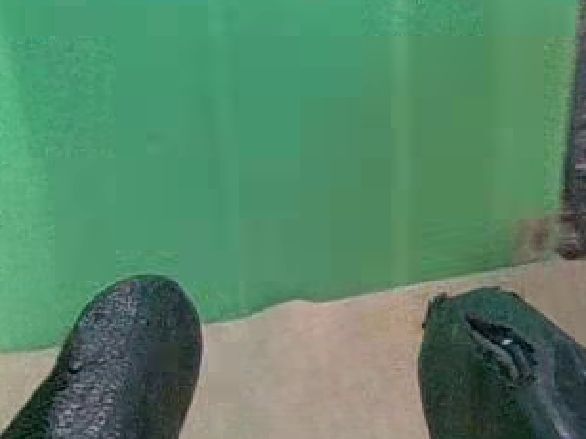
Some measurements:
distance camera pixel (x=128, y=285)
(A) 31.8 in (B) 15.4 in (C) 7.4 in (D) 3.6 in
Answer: (D)
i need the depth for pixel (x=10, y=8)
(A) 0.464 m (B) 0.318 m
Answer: (B)
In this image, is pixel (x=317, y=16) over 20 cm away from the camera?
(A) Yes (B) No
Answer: (A)
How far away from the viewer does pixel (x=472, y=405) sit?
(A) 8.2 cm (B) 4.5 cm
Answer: (A)
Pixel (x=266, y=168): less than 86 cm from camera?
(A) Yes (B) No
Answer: (A)
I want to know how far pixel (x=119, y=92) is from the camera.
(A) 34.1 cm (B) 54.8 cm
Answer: (A)
